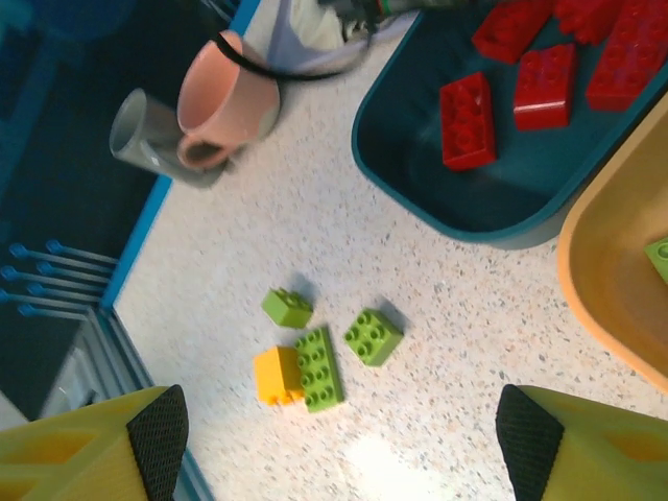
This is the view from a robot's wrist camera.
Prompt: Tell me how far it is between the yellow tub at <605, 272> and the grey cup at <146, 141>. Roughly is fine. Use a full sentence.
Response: The yellow tub at <605, 272> and the grey cup at <146, 141> sit about 44 centimeters from each other.

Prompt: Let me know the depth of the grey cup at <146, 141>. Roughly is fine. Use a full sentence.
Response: The estimated depth of the grey cup at <146, 141> from the camera is 44 centimeters.

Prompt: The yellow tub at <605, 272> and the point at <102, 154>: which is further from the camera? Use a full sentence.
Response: Depth comparison of the yellow tub at <605, 272> and the point at <102, 154>: the farther is the point at <102, 154>.

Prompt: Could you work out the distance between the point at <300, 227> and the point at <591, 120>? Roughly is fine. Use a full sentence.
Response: The actual distance between the point at <300, 227> and the point at <591, 120> is close to 25 centimeters.

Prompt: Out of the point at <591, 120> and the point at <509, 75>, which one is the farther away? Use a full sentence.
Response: From the camera's viewpoint, the farther of the point at <591, 120> and the point at <509, 75> is the point at <509, 75>.

